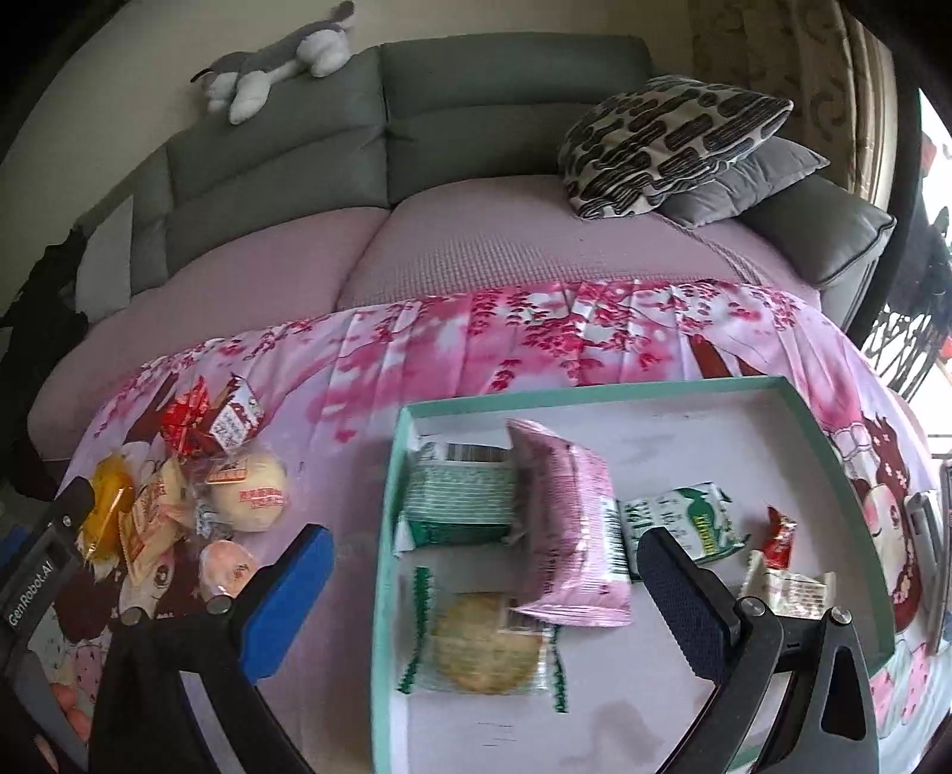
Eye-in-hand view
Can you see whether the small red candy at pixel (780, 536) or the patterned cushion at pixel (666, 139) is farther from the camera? The patterned cushion, it's more distant.
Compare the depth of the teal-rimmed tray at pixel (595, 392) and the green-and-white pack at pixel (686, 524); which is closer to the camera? The green-and-white pack, by the look of it.
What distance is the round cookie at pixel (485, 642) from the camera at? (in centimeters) 14.2 centimeters, roughly.
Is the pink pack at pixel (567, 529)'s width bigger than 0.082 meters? Nope.
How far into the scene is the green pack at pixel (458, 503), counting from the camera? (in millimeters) Roughly 183 millimeters.
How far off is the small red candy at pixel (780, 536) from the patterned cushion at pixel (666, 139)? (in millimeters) Approximately 530 millimeters.
